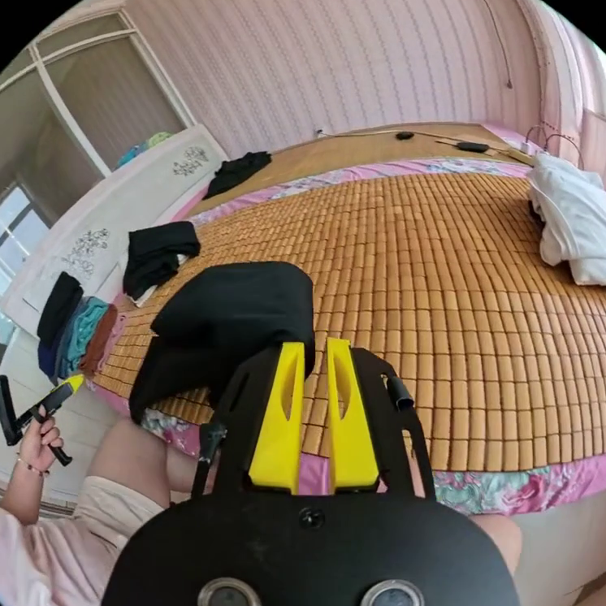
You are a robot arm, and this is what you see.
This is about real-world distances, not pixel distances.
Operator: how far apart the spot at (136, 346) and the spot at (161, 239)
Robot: 36.2cm
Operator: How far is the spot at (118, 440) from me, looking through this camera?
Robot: 32.9cm
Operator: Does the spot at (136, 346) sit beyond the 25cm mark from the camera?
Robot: yes
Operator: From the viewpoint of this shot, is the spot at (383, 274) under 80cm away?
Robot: yes
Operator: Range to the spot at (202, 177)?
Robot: 134.3cm
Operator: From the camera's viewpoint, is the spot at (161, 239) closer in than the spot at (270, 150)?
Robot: yes
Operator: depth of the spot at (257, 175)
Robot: 115.3cm
